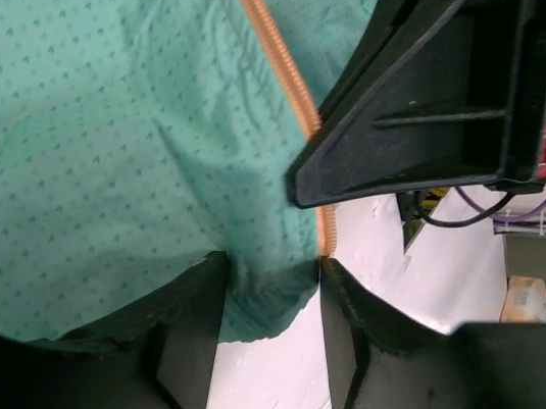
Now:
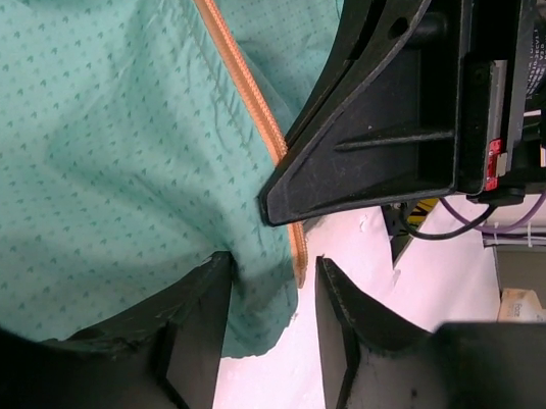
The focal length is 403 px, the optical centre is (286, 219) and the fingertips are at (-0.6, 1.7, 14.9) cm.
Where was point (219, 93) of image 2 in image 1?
[247, 61]
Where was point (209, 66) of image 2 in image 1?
[236, 31]
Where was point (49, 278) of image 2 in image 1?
[48, 263]
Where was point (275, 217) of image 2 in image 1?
[304, 199]
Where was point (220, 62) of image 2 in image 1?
[248, 27]
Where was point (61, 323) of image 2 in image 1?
[60, 312]
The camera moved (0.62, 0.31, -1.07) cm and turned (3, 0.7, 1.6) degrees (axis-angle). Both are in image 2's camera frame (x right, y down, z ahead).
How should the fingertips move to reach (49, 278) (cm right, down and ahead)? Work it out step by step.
In image 1: (48, 263)
Lens distortion: small, but the shift is too small to rely on once the turn is undone
Depth ≈ 15.2 cm
Right of the camera ≈ -9.1 cm
Down from the camera ≈ 2.3 cm
From the fingertips = (right, down, depth) - fingertips = (-9.1, 2.3, 15.2) - (-0.6, 1.7, 14.9) = (-8.5, 0.6, 0.3) cm
Is that point where the fingertips would close? no
